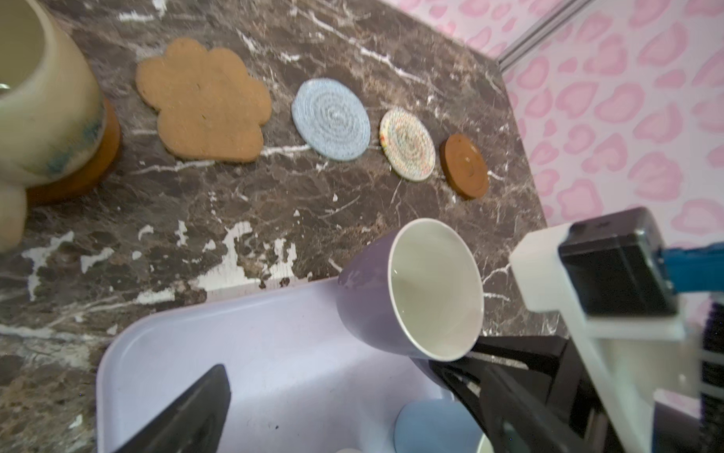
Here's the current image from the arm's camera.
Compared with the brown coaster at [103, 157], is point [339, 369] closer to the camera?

no

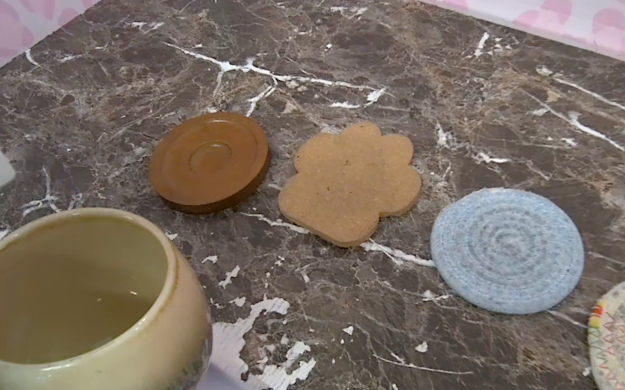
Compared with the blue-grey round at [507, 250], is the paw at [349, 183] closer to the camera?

no

